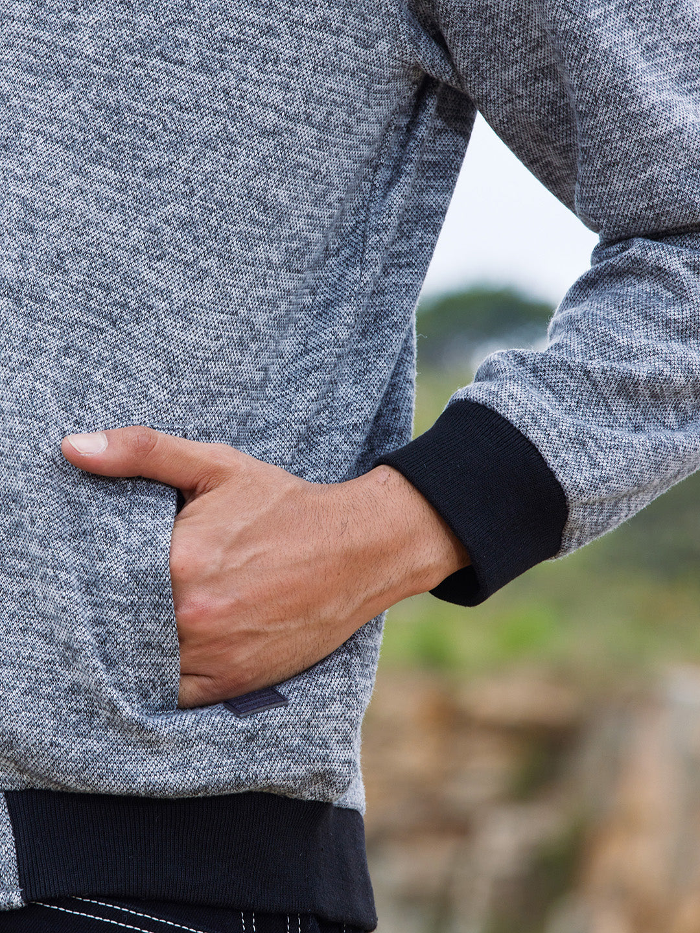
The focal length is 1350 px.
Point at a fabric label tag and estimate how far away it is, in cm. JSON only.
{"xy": [256, 702], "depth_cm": 59.6}
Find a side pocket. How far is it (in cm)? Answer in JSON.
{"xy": [150, 602], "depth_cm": 58.1}
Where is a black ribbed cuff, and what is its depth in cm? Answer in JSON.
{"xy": [485, 495], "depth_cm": 62.8}
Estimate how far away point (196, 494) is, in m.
0.608
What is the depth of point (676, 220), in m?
0.638
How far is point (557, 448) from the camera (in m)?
0.620
